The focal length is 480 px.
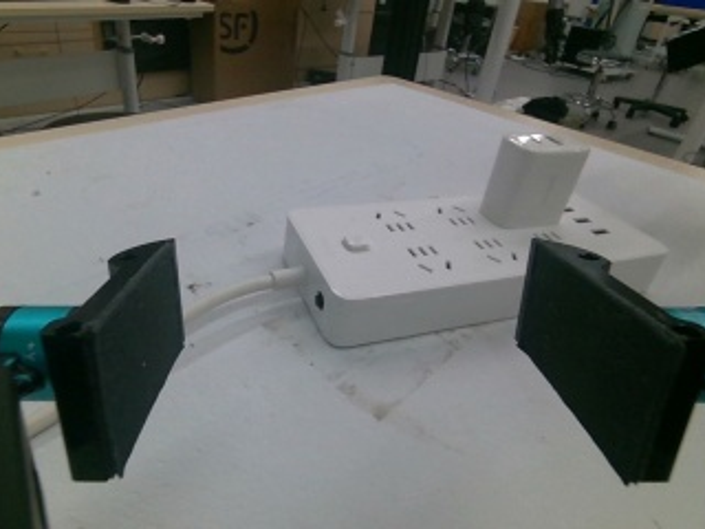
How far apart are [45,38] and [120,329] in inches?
92.77

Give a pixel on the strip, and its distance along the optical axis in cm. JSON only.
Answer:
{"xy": [415, 265], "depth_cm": 24.4}

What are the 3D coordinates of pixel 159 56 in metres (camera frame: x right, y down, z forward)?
(-0.992, -1.072, 2.370)

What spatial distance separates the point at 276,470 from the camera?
0.17 m

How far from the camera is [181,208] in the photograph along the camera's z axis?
1.040ft

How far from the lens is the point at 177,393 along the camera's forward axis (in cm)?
19.1

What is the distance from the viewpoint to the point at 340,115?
1.747ft

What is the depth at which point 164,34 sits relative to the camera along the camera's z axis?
2.33 meters

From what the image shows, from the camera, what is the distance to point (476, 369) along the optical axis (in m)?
0.23

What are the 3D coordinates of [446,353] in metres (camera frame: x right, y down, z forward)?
(0.045, 0.043, 0.237)

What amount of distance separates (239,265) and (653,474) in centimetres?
22.7

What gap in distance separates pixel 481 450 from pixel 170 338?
14.3 cm

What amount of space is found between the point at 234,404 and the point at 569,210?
0.25 m

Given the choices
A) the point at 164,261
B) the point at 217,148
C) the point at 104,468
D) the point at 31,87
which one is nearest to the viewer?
the point at 104,468

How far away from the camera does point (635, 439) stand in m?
0.08

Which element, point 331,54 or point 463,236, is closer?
point 463,236

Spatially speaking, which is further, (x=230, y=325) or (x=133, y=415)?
(x=230, y=325)

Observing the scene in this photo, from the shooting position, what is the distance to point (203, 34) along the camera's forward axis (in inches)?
91.58
